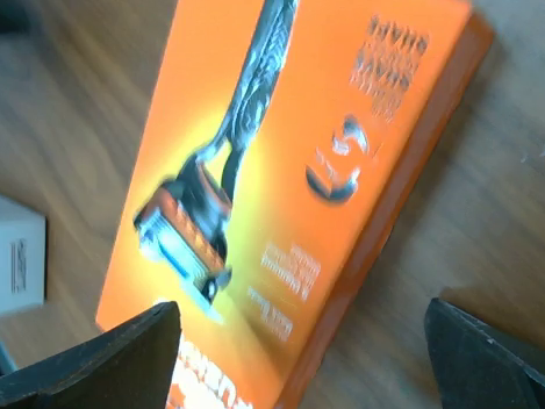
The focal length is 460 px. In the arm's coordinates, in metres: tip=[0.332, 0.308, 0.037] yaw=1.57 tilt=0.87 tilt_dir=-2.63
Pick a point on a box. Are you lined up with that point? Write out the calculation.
Box: pixel (309, 91)
Where the gripper would land if lowered vertically: (305, 309)
Error right in the image: about 0.002 m
Error up in the image: about 0.069 m
Image right, in the arm's axes = (cos(yaw), sin(yaw)) = (cos(1.57), sin(1.57)) = (0.001, 1.000)
Image up, in the arm's axes = (-sin(yaw), cos(yaw)) = (-1.000, 0.001)
Move = error right * image right + error up * image up = 0.002 * (0.001, 1.000) + 0.069 * (-1.000, 0.001) = (-0.069, 0.002) m
Goal = tip + move = (0.332, 0.308) + (-0.069, 0.002) = (0.263, 0.310) m
Distance to move = sqrt((-0.069)^2 + 0.002^2) = 0.069 m
Lined up (within 0.02 m)? 0.069 >= 0.02, so no
